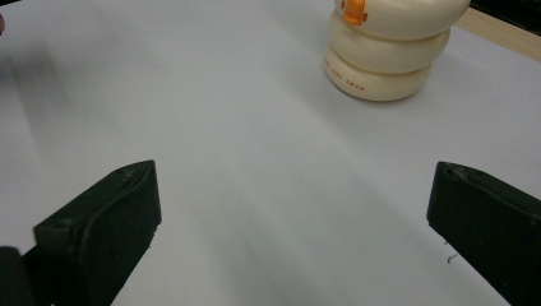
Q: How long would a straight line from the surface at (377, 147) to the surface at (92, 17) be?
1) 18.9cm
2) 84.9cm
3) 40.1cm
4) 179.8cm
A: 3)
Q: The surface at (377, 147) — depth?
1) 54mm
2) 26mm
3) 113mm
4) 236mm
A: 4)
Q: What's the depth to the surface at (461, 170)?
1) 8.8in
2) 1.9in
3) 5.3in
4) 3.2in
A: 4)
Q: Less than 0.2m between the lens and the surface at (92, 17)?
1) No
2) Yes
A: 1)
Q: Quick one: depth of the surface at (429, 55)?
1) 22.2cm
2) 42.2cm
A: 1)
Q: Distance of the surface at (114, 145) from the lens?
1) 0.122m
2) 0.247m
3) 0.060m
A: 2)
